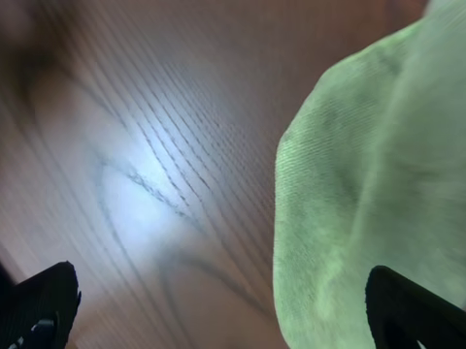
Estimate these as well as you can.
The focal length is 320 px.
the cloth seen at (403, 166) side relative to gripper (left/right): Right
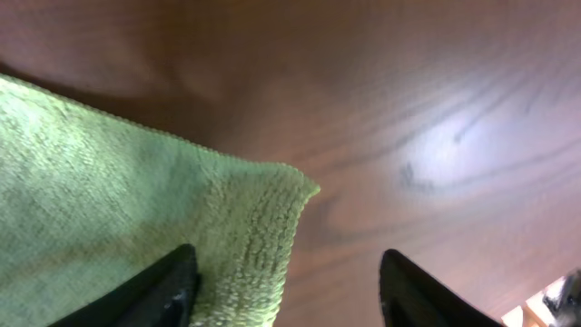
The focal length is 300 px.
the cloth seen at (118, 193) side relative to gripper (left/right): Left
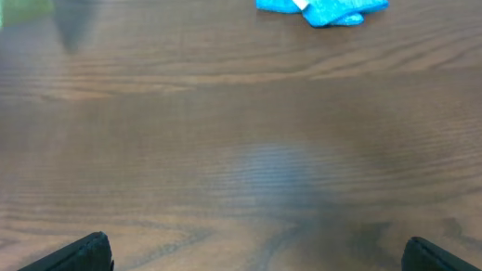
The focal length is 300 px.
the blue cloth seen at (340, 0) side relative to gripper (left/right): Right
